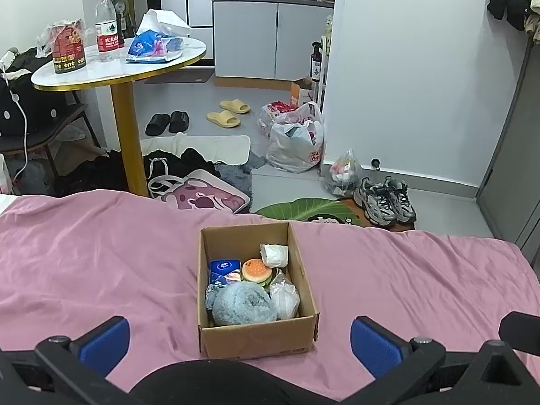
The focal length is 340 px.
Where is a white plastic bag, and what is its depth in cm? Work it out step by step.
Location: (296, 132)
Edges: (271, 132), (323, 140)
Apparent size = √((323 - 271)² + (140 - 132)²) = 53 px
True size ≈ 24.0 cm
Depth = focal length · true size / apparent size = 340 · 24.0 / 53 = 154.0 cm
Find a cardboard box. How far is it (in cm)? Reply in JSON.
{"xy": [291, 336], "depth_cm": 41.7}
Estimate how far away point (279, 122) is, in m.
1.494
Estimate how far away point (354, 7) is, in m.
1.054
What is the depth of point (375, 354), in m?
0.112
